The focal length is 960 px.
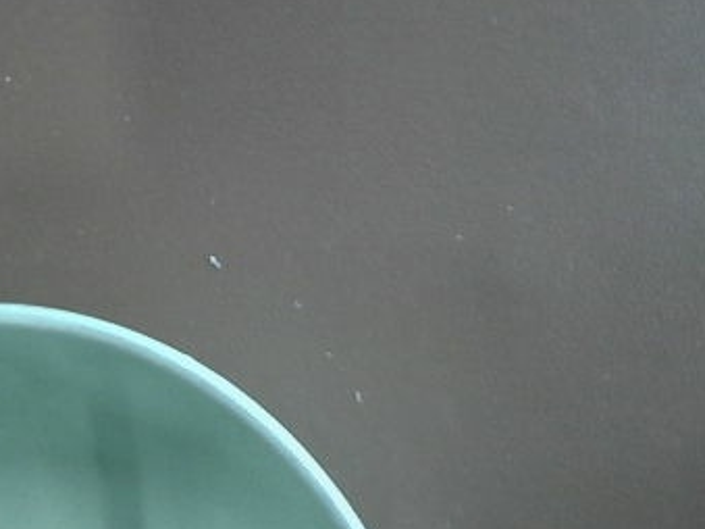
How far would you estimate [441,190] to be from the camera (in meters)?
0.19

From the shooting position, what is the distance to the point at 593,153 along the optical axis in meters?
0.19

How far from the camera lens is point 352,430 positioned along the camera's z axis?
195 millimetres

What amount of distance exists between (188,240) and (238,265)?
12mm

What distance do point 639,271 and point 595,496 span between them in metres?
0.04

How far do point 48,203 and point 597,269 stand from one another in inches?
4.42

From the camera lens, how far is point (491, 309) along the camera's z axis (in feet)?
0.64

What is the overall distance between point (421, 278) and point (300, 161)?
0.03 m

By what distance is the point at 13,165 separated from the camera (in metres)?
0.20

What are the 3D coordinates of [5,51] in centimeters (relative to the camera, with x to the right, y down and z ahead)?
(-7.5, -4.6, 19.8)

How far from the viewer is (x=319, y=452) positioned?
0.641ft

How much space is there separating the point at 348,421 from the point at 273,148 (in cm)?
5.7

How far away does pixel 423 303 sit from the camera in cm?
19.5

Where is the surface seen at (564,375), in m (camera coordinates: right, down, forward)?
(0.041, 0.021, 0.193)

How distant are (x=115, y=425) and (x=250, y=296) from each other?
0.04 m

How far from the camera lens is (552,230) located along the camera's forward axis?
19.3cm

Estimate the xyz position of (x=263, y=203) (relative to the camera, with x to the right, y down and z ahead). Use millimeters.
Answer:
(-18, -13, 196)

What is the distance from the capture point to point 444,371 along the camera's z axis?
19.4cm
